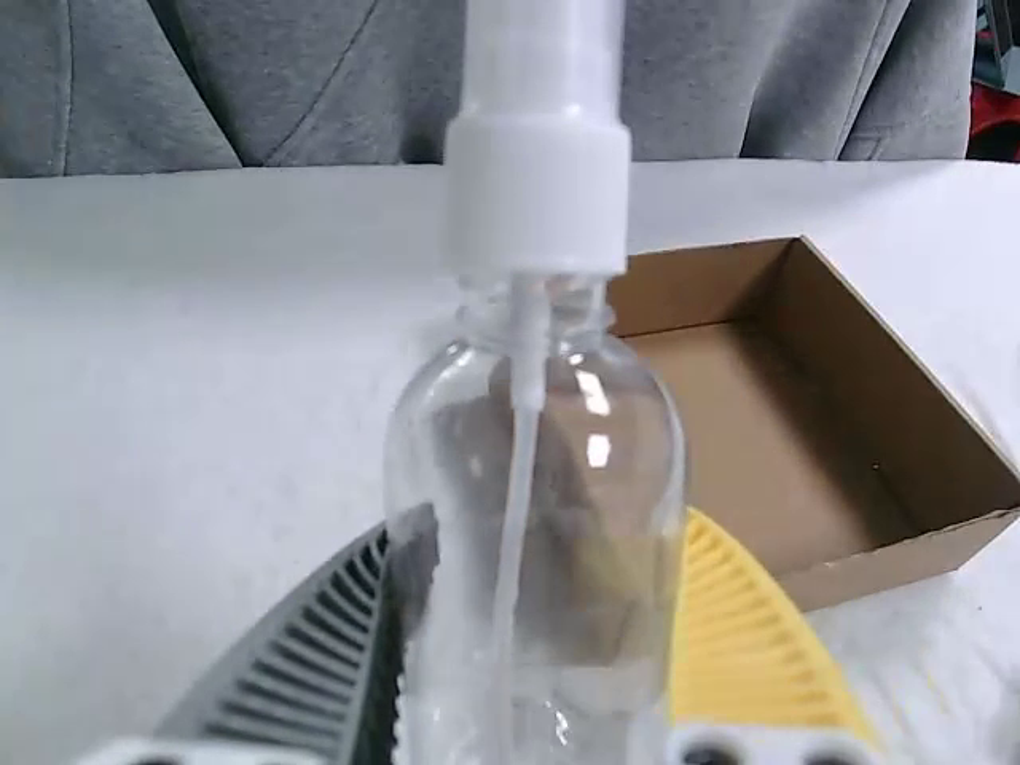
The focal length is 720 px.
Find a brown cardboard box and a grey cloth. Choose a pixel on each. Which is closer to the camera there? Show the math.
Brown cardboard box: at (837, 461), depth: about 30.8 cm
Grey cloth: at (115, 86), depth: about 36.9 cm
Compare the depths: 30.8 < 36.9
Answer: brown cardboard box
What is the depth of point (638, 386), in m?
0.126
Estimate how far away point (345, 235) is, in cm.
39.0
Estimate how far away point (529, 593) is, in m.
0.118
